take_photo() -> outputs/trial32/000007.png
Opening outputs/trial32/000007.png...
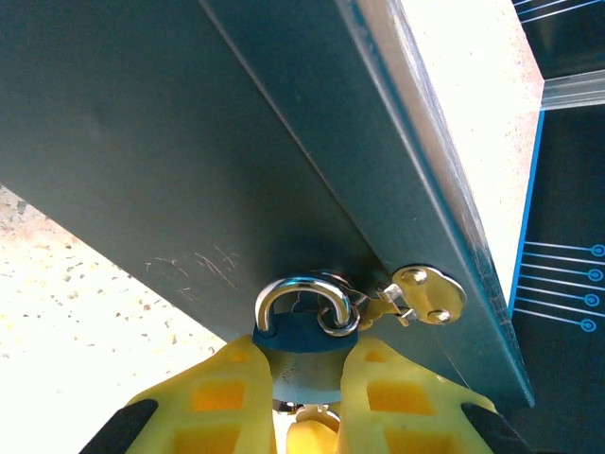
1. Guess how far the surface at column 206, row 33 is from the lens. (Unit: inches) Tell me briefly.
Roughly 1.9 in.
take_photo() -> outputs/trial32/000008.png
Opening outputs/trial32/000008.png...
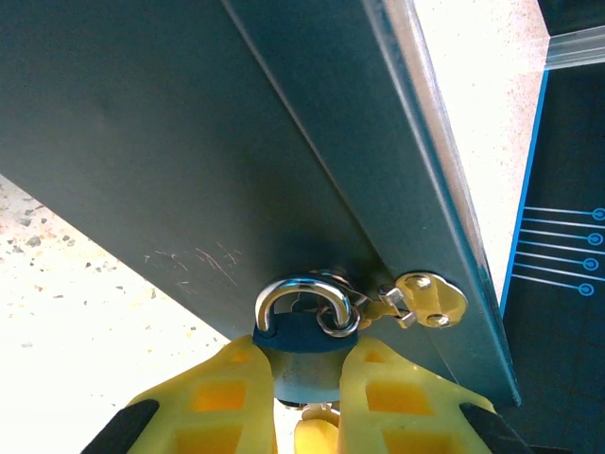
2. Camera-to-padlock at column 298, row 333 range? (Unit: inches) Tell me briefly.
3.2 in from the camera.
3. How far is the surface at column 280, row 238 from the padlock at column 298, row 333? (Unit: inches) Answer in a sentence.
I'd say 0.9 in.
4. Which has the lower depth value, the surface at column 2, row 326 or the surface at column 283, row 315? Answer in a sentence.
The surface at column 283, row 315 is the nearer one.
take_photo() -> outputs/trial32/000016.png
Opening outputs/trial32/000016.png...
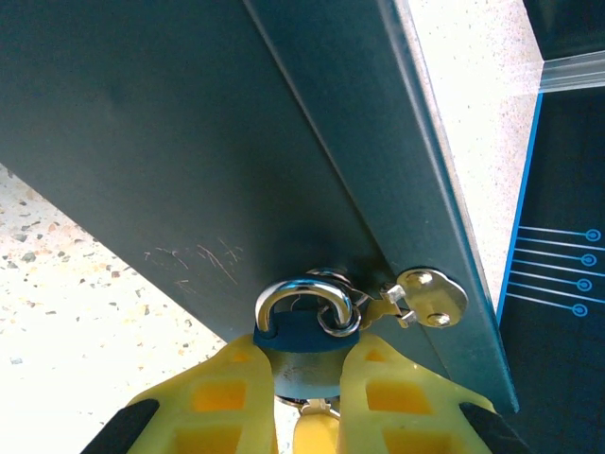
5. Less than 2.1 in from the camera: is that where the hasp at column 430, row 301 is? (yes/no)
no
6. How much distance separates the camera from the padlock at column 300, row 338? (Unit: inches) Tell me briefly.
Roughly 3.3 in.
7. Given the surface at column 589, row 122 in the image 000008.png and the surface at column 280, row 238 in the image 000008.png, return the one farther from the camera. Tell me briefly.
The surface at column 589, row 122 in the image 000008.png.
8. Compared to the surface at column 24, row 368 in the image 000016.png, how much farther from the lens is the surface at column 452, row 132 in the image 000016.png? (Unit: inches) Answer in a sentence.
The surface at column 452, row 132 in the image 000016.png is farther by 9.0 in.
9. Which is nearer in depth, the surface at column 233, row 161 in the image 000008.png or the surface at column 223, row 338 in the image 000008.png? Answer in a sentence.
That's the surface at column 233, row 161 in the image 000008.png.
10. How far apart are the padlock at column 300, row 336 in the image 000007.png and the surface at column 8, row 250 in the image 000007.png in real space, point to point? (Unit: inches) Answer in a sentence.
I get 4.1 in.
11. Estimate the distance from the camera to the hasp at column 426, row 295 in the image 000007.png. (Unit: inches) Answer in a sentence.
That's 3.0 in.
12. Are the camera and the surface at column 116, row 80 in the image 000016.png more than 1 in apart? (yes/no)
yes
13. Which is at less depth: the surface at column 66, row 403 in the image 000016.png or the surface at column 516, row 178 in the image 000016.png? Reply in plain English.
The surface at column 66, row 403 in the image 000016.png, by the look of it.
